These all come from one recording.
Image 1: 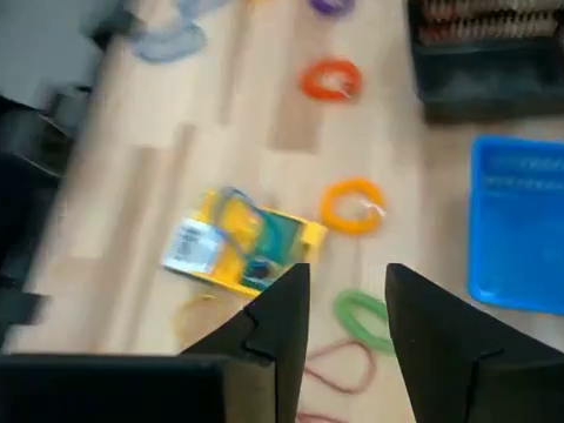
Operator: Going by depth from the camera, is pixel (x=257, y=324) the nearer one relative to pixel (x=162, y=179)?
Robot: yes
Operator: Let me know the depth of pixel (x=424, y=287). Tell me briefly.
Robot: Around 8.4 cm.
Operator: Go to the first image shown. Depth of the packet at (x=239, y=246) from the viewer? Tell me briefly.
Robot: 30.1 cm from the camera.
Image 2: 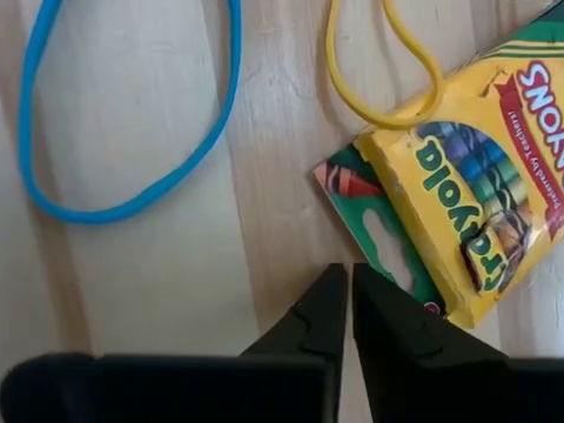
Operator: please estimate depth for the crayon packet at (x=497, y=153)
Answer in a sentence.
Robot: The crayon packet at (x=497, y=153) sits about 10.0 cm away.
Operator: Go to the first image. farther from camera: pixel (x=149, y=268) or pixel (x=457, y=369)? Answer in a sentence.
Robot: The more distant is pixel (x=149, y=268).
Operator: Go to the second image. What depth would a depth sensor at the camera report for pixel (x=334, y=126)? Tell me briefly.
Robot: Roughly 10.1 cm from the viewpoint.
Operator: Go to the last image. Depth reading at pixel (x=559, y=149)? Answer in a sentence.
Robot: It's roughly 10.8 cm from the lens.
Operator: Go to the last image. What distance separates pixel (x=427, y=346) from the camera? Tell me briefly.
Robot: 5.9 cm.
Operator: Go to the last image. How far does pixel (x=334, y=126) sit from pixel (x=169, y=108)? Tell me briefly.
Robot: ~4.1 cm
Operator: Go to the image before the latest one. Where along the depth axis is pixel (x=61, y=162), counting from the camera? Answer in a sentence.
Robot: Pixel (x=61, y=162) sits about 35.8 cm away.
